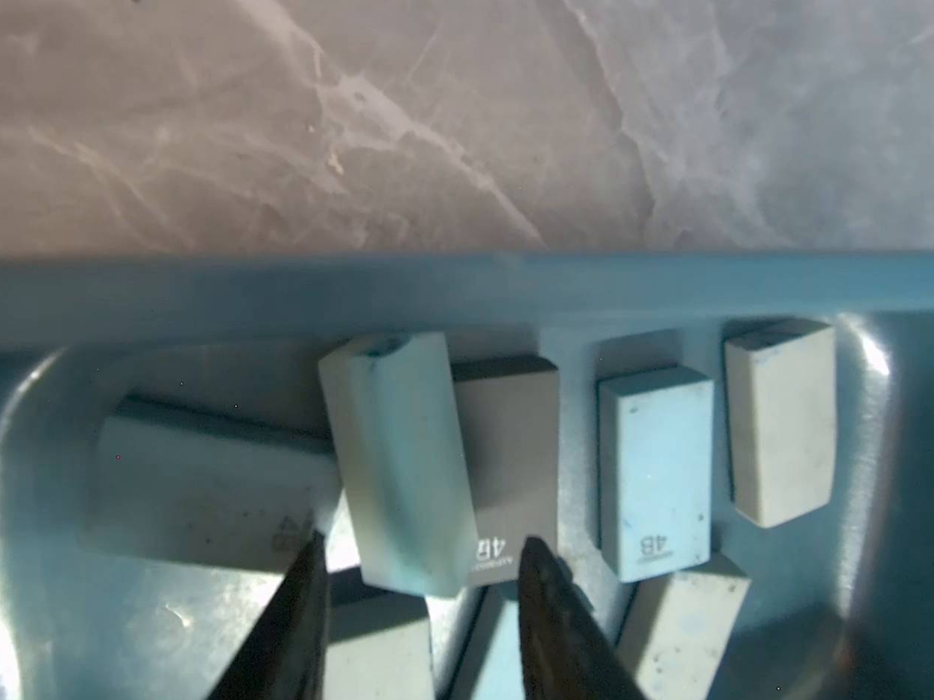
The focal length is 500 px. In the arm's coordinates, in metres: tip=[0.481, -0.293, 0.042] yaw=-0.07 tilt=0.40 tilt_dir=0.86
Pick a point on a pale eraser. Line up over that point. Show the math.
Pale eraser: at (393, 448)
Where the gripper would land: (426, 560)
Offset right in the picture ≈ -0.007 m
Offset up in the picture ≈ 0.023 m
Picture right, in the arm's axes = (cos(yaw), sin(yaw)) = (cos(-0.07), sin(-0.07)) = (0.998, -0.070)
Picture up, in the arm's axes = (-sin(yaw), cos(yaw)) = (0.070, 0.998)
Move = offset right * picture right + offset up * picture up = -0.007 * (0.998, -0.070) + 0.023 * (0.070, 0.998) = (-0.005, 0.023) m
New position = tip + move = (0.481, -0.293) + (-0.005, 0.023) = (0.476, -0.270) m
Length of the move = sqrt((-0.005)^2 + 0.023^2) = 0.024 m
Lined up before moving (within 0.02 m)? 0.024 >= 0.02, so no
